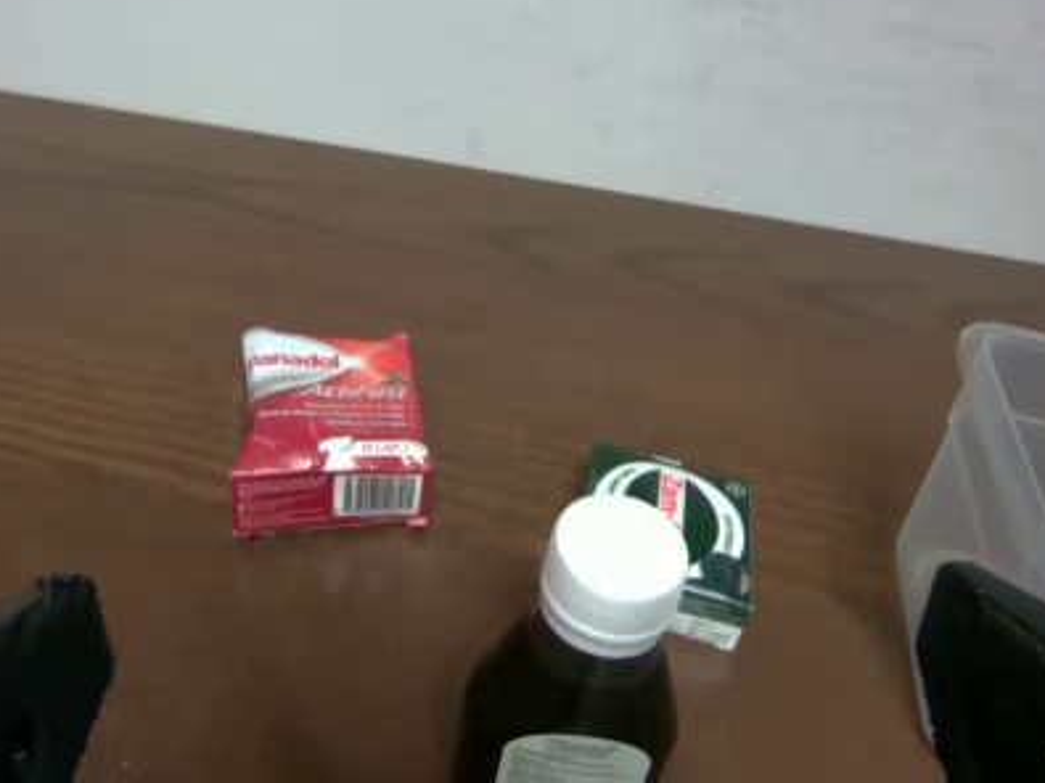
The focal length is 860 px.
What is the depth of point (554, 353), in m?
0.44
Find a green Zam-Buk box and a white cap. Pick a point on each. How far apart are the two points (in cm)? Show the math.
Green Zam-Buk box: pixel (707, 503), depth ≈ 31.6 cm
White cap: pixel (612, 575), depth ≈ 17.4 cm
Gap in the image plane ≈ 5.7 cm
Depth gap = 31.6 − 17.4 = 14.2 cm
Distance = √(gap in the image plane² + depth gap²) = √(5.7² + 14.2²) = 15.3 cm
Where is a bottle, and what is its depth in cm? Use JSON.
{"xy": [572, 694], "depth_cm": 18.5}
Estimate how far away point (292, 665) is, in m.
0.27
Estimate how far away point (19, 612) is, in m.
0.08
